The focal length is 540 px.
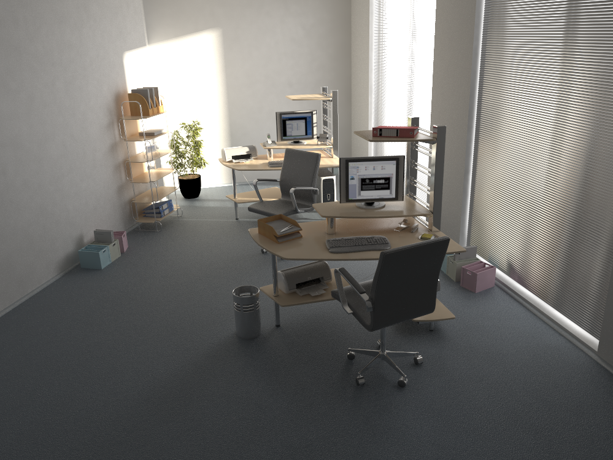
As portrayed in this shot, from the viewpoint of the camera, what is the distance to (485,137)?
5.12 meters

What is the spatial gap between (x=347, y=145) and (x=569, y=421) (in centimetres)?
617

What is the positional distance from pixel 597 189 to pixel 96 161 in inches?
194

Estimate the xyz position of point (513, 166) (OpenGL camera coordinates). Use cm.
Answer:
(180, 55, -472)

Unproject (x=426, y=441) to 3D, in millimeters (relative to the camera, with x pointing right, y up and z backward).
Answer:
(699, -1230, -3170)

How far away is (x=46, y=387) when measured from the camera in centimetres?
377

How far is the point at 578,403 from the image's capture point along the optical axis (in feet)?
11.3

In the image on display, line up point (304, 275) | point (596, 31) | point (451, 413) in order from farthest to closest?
point (304, 275) → point (596, 31) → point (451, 413)

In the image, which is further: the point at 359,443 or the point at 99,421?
the point at 99,421

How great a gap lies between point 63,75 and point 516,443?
5107mm

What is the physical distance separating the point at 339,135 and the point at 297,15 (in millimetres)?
1925

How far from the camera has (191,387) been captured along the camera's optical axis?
3715mm

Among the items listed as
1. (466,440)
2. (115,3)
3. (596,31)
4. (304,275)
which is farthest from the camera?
(115,3)

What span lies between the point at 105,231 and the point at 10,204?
3.73 ft

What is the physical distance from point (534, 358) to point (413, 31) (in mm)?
4039

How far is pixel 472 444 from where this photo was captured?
10.3 ft

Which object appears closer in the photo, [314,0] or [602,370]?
[602,370]

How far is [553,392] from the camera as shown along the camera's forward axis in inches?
140

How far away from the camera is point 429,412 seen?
11.2ft

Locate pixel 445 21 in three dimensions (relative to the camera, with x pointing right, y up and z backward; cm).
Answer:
(139, 209, -546)

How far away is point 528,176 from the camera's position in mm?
4540

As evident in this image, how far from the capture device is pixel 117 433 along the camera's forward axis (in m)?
3.31

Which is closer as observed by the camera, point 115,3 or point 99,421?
point 99,421
